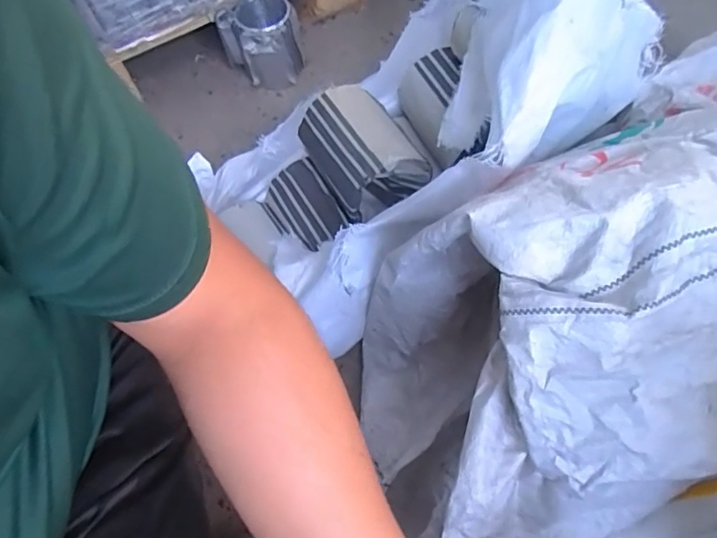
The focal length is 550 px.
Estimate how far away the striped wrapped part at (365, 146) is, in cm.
77.4
